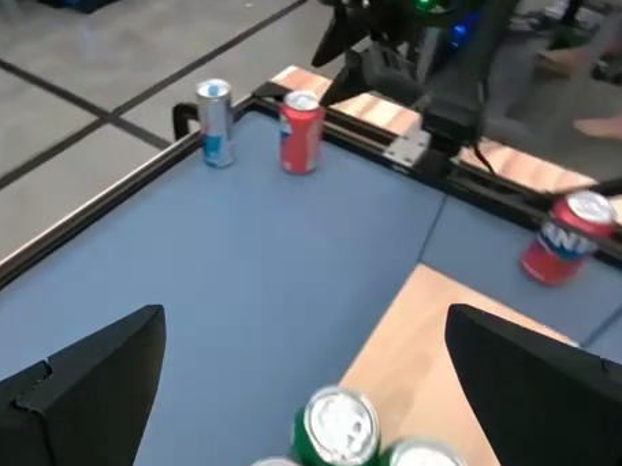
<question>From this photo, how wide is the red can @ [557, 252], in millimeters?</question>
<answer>65 millimeters</answer>
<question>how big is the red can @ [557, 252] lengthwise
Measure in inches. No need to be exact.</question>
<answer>5 inches</answer>
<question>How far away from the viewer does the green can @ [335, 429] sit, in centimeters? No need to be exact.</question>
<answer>31 centimeters</answer>
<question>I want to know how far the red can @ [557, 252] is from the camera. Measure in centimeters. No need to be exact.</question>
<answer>56 centimeters</answer>
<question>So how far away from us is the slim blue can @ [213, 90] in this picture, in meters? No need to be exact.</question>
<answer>0.68 meters</answer>
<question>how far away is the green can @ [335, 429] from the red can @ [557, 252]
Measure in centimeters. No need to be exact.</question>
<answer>43 centimeters</answer>
